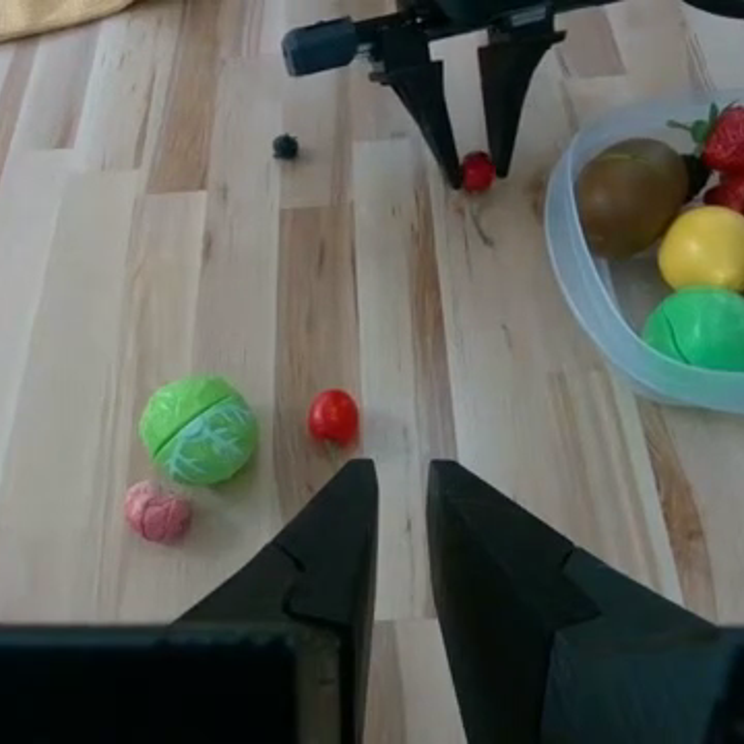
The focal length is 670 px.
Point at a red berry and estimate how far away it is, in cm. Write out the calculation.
Position in the image: (331, 416)
Edges: (333, 389), (333, 443)
Size in pixels = 443 − 389 = 54 px
Actual size ≈ 2.4 cm
Distance from the camera = focal length × actual size / size in pixels = 670 × 2.4 / 54 = 29.8 cm
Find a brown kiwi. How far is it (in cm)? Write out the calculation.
Position in the image: (631, 191)
Edges: (633, 137), (633, 253)
Size in pixels = 253 − 137 = 116 px
Actual size ≈ 5.7 cm
Distance from the camera = focal length × actual size / size in pixels = 670 × 5.7 / 116 = 32.9 cm
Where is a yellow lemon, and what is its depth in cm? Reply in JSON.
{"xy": [711, 246], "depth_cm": 30.9}
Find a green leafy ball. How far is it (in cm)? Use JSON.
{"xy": [195, 430], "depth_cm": 27.9}
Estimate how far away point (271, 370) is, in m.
0.332
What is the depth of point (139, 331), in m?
0.347
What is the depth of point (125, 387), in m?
0.333
